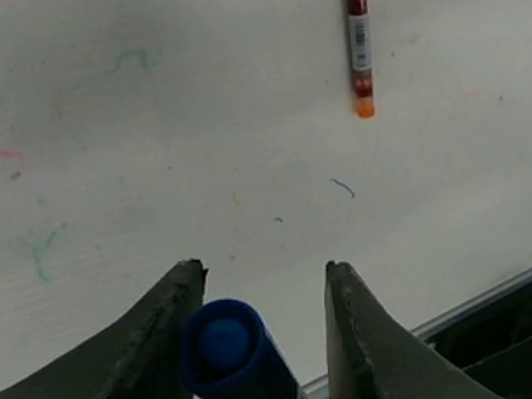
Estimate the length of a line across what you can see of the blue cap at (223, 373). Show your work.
Real size ≈ 1.6 cm
Opposite edges: (193, 391), (274, 345)
Apparent size = √((274 − 193)² + (391 − 345)²) = 93 px
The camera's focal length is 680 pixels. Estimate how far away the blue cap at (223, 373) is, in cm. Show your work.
Depth = focal length × real size / apparent size = 680 × 1.6 / 93 = 11.7 cm
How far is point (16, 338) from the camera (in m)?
0.29
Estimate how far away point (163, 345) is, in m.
0.10
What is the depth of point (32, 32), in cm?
24.9
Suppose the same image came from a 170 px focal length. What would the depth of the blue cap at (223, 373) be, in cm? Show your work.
Depth = focal length × real size / apparent size = 170 × 1.6 / 93 = 2.9 cm
